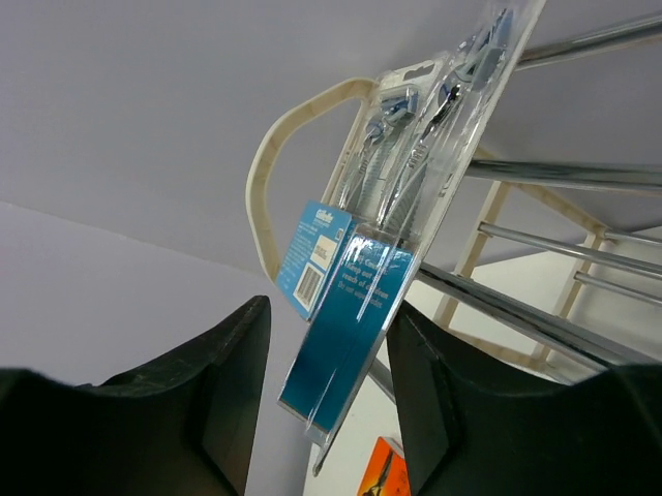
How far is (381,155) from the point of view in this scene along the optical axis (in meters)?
0.267

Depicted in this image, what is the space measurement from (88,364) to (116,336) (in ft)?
0.216

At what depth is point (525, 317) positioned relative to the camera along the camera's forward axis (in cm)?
14.6

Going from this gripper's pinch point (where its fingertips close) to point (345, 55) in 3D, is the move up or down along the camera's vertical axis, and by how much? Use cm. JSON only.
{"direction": "up", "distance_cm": 16.8}

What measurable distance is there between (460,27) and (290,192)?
316 mm

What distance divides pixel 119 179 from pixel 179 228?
0.171m

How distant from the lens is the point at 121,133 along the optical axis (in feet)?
1.570

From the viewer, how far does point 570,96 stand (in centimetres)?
30.5

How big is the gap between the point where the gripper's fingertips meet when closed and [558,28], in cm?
23.3

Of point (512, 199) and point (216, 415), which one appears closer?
point (216, 415)

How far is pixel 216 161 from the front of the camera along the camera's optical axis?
0.503 meters

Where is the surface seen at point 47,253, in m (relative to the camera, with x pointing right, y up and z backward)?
(-0.524, -0.013, -0.750)

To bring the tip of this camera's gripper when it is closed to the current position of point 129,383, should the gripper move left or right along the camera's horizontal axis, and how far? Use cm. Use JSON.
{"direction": "left", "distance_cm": 3.0}

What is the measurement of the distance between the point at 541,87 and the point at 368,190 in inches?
6.32

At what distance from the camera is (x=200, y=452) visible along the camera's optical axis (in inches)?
2.87

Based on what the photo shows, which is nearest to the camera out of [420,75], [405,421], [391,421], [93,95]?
[405,421]

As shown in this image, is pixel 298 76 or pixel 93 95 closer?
pixel 298 76

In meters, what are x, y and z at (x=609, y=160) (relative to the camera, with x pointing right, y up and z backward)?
(0.253, 0.077, -0.362)

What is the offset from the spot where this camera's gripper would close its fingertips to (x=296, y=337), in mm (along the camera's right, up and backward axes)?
(-74, -197, -818)

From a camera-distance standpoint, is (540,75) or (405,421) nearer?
(405,421)

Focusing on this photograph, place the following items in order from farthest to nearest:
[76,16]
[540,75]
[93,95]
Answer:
[93,95], [76,16], [540,75]

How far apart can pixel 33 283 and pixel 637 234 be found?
92.7 centimetres

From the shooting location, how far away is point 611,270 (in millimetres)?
460

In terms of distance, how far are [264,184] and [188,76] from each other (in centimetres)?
14.4

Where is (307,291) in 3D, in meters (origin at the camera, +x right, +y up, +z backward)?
(-0.013, -0.029, -0.259)

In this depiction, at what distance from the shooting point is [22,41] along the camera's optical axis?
362 millimetres

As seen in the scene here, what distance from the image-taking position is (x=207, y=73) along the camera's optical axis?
36.3cm
